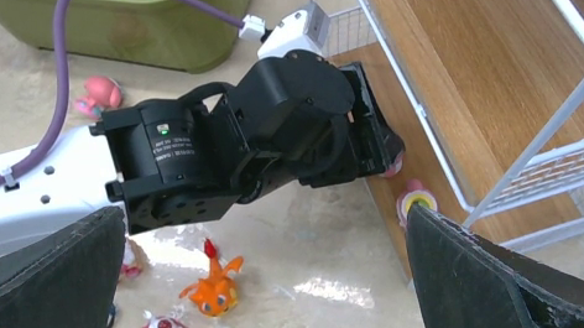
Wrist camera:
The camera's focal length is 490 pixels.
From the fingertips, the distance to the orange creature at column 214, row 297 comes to 34.2 cm.
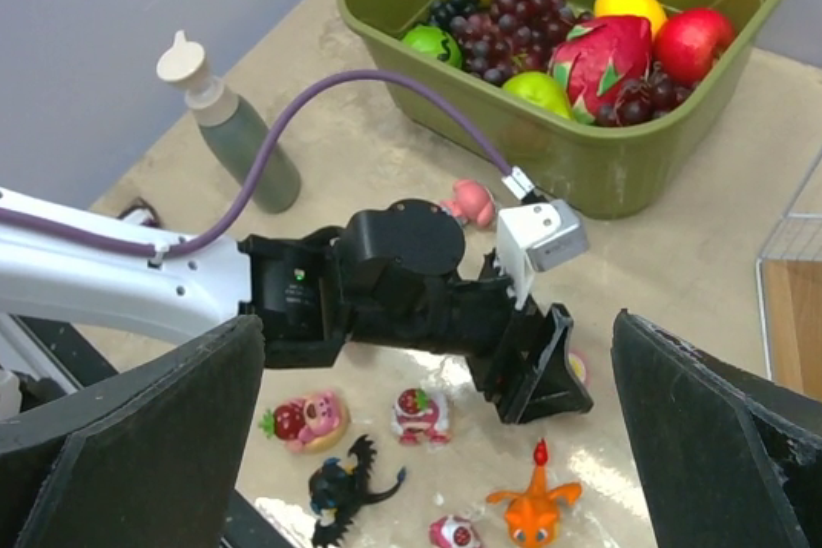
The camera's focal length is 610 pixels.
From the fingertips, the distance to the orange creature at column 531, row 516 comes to 35.1 cm.
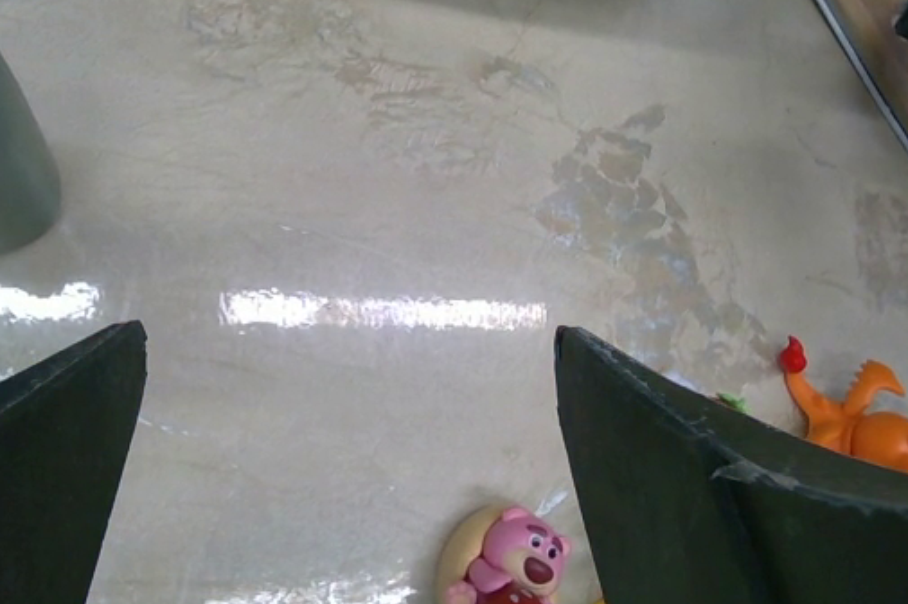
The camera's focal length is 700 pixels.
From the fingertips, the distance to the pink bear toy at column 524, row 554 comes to 19.6 cm.
